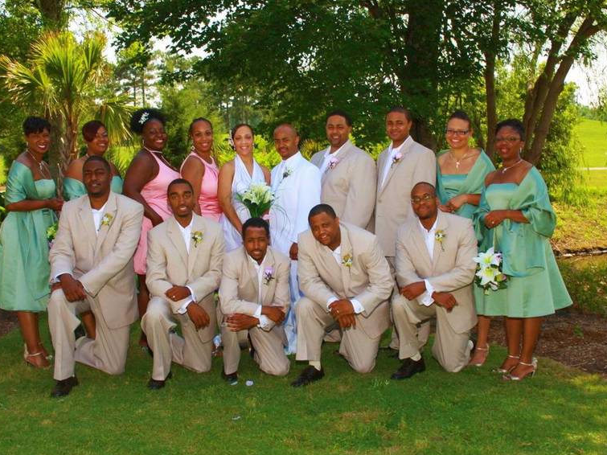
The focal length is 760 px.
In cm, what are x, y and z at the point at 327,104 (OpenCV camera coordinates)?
(39, -197, 1211)

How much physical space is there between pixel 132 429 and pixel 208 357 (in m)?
1.57

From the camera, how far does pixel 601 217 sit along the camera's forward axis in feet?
82.4

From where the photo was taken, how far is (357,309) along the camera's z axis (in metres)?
6.82

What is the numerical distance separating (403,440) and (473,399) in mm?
1104

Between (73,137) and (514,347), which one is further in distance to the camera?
(73,137)

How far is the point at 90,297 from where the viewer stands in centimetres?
699

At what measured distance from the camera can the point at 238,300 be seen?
22.7 feet

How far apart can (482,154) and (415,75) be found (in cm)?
695

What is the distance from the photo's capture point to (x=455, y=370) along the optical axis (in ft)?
23.5

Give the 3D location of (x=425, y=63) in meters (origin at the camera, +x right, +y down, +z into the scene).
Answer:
(2.27, -3.06, 14.04)

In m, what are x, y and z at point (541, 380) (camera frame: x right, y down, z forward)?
(2.15, 1.38, 6.88)

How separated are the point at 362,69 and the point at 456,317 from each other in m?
5.47

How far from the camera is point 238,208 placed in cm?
786

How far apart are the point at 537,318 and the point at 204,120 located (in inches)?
150

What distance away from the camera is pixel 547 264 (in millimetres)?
6932

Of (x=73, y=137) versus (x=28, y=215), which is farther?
(x=73, y=137)

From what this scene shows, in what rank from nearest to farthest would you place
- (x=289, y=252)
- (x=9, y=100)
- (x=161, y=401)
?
(x=161, y=401)
(x=289, y=252)
(x=9, y=100)

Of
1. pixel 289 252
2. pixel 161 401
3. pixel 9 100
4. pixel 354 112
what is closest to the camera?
pixel 161 401

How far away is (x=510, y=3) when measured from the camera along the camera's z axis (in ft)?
43.2

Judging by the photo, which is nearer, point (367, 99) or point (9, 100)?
point (367, 99)

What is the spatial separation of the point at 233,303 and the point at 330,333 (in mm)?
1641

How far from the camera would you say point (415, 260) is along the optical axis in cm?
713
